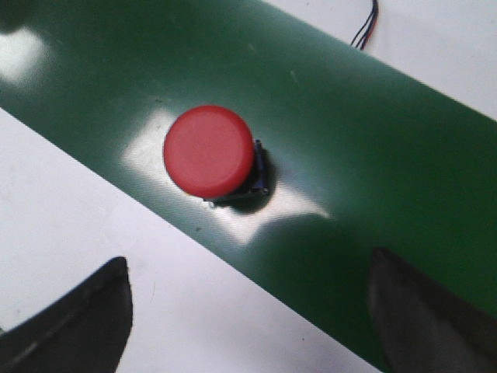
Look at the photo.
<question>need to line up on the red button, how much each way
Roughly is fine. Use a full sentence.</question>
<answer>Lining the jaws up with the red button requires a translation of 0.02 m to the left and 0.03 m up.</answer>
